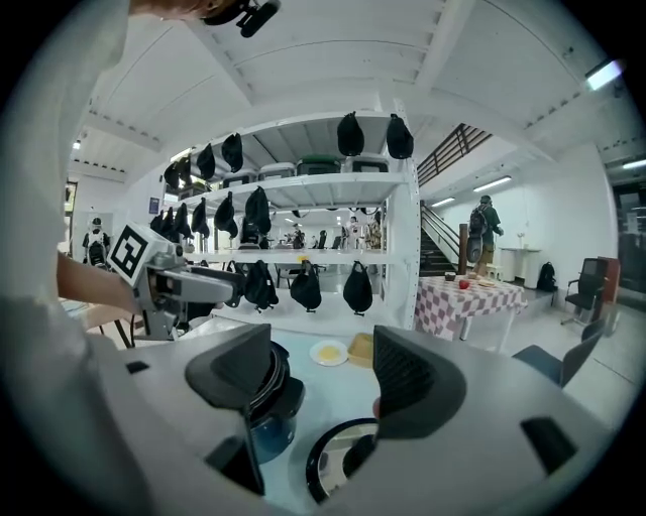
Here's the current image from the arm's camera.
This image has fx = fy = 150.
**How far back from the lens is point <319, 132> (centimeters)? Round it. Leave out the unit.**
88

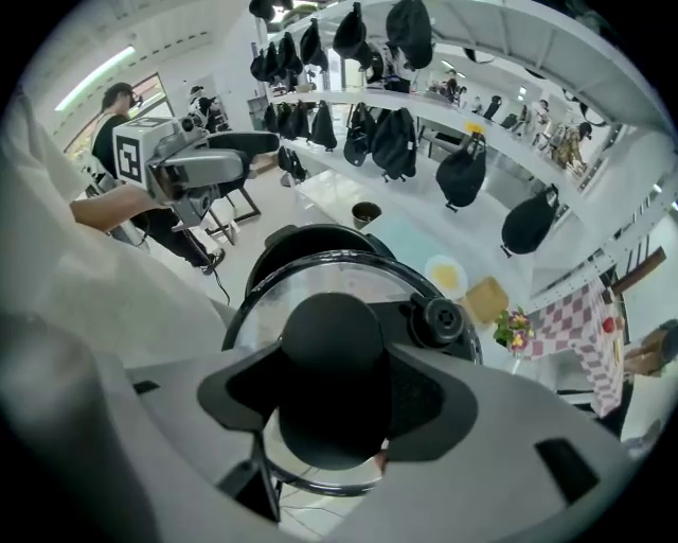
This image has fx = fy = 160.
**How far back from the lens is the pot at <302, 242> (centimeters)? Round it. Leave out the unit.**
29

